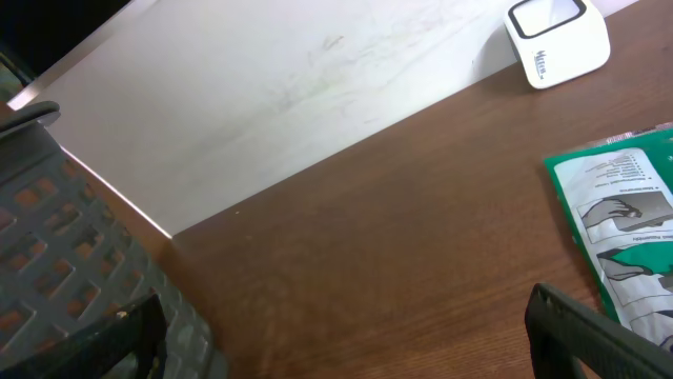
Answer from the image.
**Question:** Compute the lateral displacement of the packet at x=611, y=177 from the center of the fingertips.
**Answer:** 214 millimeters to the right

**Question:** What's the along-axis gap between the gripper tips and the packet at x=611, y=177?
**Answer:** 171 millimeters

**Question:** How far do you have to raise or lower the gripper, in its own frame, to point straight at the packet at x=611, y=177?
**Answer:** 35 millimeters down

